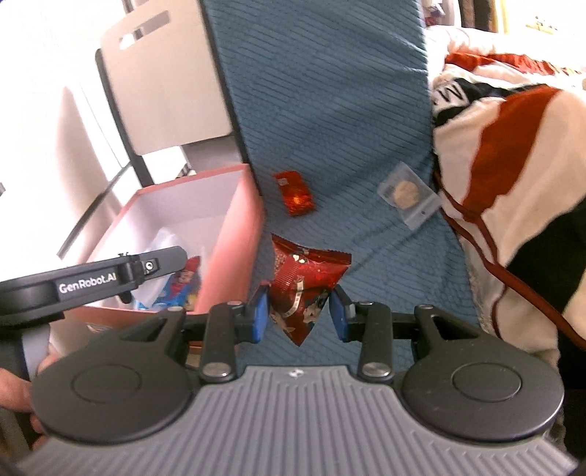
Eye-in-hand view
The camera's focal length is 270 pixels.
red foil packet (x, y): (295, 192)
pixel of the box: (252, 220)
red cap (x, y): not visible
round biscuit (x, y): (408, 194)
